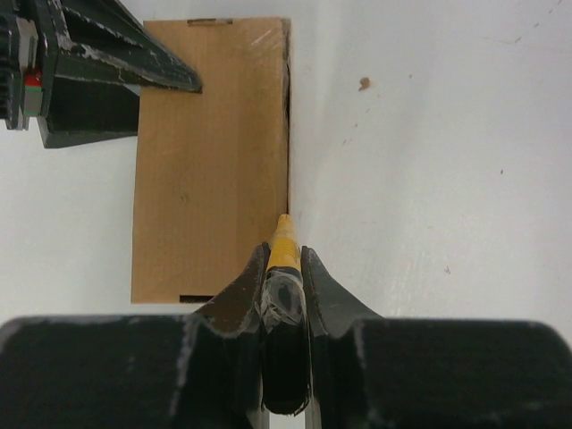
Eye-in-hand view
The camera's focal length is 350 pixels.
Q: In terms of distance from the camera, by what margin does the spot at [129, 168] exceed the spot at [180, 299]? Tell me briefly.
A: Around 5.8 cm deeper.
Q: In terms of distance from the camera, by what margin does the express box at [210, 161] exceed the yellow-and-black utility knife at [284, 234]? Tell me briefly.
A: Around 6.8 cm deeper.
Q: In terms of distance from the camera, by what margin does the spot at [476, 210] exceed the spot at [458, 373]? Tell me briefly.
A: Around 22.3 cm deeper.
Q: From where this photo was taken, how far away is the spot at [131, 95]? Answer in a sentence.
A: I'd estimate 24.6 cm.
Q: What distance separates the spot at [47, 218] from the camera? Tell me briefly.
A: Approximately 26.6 cm.
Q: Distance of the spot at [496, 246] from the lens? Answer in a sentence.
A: It's roughly 25.1 cm from the lens.
